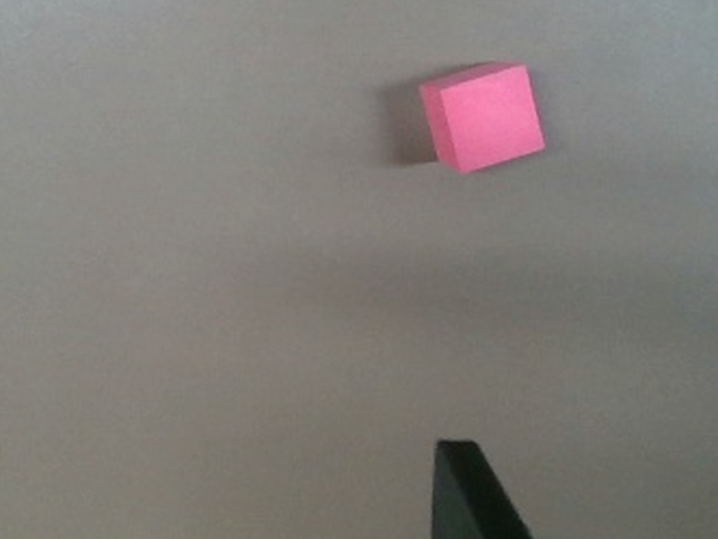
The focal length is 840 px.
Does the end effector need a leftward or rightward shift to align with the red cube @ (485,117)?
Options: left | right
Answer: right
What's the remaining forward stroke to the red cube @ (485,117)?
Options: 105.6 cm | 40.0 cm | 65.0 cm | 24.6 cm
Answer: 40.0 cm
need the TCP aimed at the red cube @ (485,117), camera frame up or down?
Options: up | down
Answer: up
